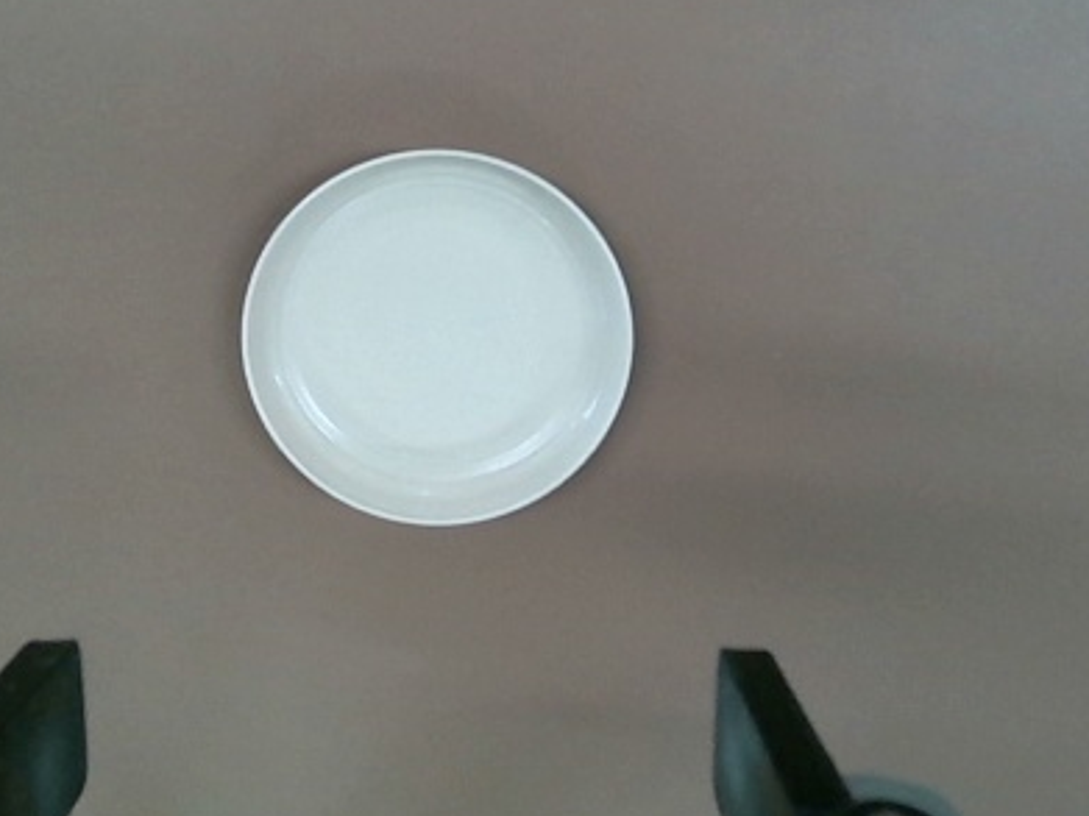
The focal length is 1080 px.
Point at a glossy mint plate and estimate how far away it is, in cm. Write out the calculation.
Location: (438, 324)
Edges: (243, 338), (630, 338)
Size in pixels = 630 - 243 = 387 px
True size ≈ 19.8 cm
Distance = focal length · true size / size in pixels = 1080 · 19.8 / 387 = 55.3 cm
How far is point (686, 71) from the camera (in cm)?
54.3
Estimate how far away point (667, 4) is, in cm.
53.5
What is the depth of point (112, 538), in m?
0.596
